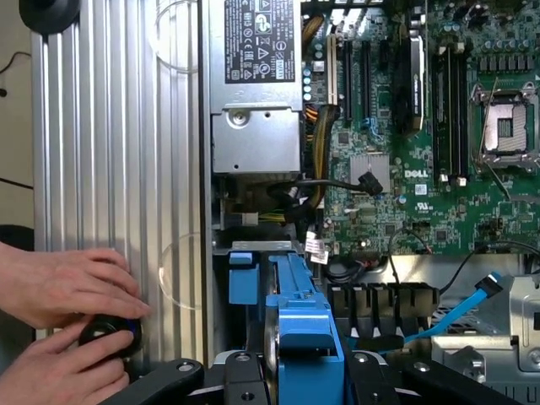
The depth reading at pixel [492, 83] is 37.6 cm.
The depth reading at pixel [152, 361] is 41.5 cm.
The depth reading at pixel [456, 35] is 37.5 cm.
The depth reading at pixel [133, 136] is 41.7 cm.
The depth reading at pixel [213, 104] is 23.8 cm.
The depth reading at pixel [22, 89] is 130.9 cm.
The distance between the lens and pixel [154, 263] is 41.6 cm.
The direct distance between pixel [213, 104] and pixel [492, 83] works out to 33.2 cm.
